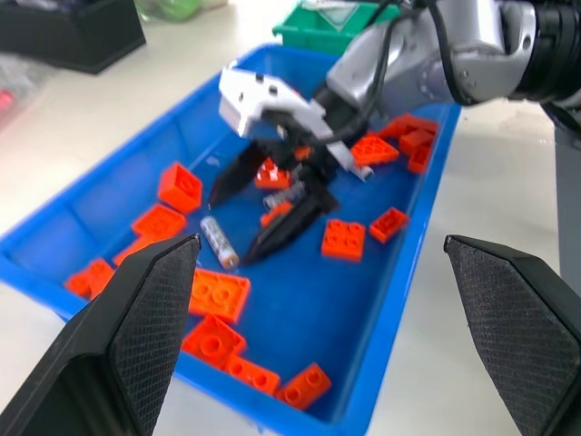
**Now determine: the spot at (398, 33) or the spot at (470, 310), which is farther from the camera?**
The spot at (398, 33)

**From the camera, how far is the spot at (83, 272) in mm?**
~242 mm

**Along the viewing direction, how far away is the spot at (283, 170) in mm?**
~276 mm

**How far is the spot at (521, 292) from me, looking through this camera in mm?**
~70 mm

**distance from camera to the spot at (507, 373) in mm?**
~74 mm

